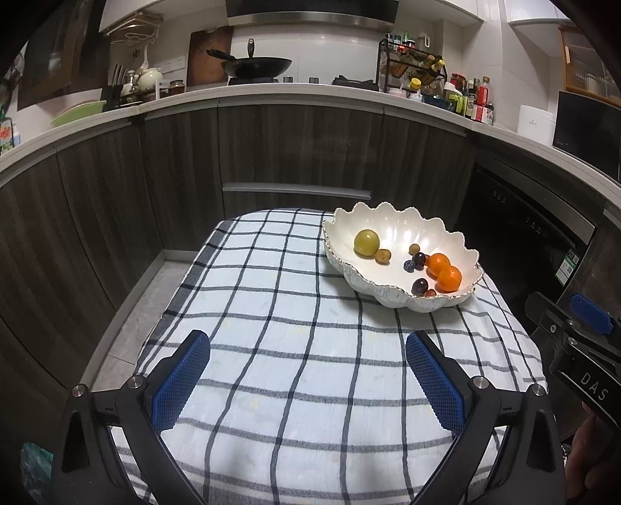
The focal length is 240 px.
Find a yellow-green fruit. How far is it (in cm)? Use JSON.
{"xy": [367, 241], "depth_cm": 40.8}
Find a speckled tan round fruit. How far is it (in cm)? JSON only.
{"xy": [382, 256], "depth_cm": 40.1}
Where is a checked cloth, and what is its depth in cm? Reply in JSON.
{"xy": [307, 405], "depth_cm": 21.7}
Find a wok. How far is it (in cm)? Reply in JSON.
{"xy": [248, 67], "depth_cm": 71.7}
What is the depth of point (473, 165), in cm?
71.1
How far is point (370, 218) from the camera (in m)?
0.472
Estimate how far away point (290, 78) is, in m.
0.697
